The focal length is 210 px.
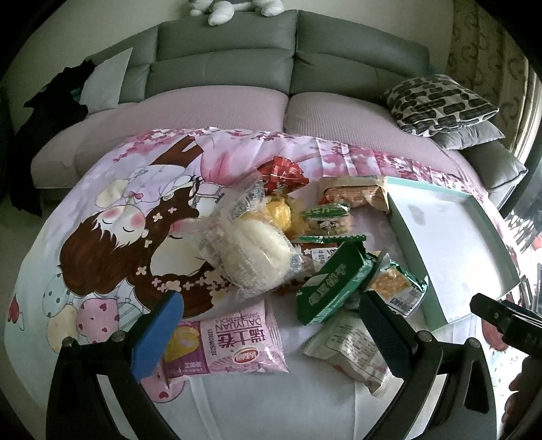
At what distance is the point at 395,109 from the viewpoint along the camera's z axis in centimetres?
53.1

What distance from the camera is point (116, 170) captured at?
0.960 feet

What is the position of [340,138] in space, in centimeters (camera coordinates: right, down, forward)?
(16.9, -22.8, 44.3)

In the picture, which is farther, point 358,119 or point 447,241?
point 358,119

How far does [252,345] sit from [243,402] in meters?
0.057

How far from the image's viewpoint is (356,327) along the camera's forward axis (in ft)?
0.504

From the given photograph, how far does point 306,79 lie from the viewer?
2.493 feet

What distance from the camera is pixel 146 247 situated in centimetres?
20.9

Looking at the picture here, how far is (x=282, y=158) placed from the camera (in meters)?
0.249

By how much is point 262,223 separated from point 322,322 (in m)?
0.106

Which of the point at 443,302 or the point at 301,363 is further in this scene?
the point at 443,302

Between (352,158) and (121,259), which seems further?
(352,158)

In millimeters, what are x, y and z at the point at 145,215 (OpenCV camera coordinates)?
(-162, -23, 236)

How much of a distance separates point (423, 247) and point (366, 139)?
0.331 meters

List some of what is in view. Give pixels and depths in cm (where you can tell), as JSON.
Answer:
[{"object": "red wrapper", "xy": [282, 174], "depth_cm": 24.4}, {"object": "dark green biscuit pack", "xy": [335, 284], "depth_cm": 14.3}, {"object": "clear-wrapped white bun", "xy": [251, 254]}, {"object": "mauve sofa seat", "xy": [217, 108], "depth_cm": 53.5}, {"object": "pink Swiss-roll packet", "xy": [230, 342], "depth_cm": 13.0}, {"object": "cartoon-printed sheet", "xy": [111, 237], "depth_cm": 20.8}]

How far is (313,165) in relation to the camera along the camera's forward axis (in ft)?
1.074

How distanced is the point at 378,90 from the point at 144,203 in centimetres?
104.0

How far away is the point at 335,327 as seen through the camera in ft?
0.534
